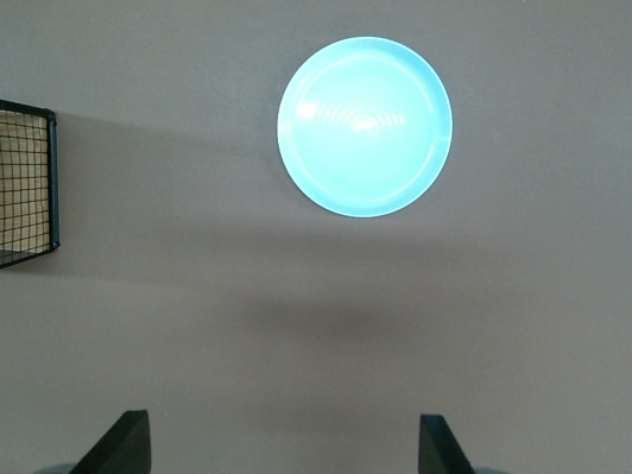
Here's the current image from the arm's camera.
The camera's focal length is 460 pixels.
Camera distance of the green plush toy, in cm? No green plush toy in this image.
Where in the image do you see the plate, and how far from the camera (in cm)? (365, 127), 50.3 cm
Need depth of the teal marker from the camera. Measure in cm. Teal marker not visible.
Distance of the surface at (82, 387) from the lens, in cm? 56.6 cm.
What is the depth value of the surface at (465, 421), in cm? 56.1 cm.
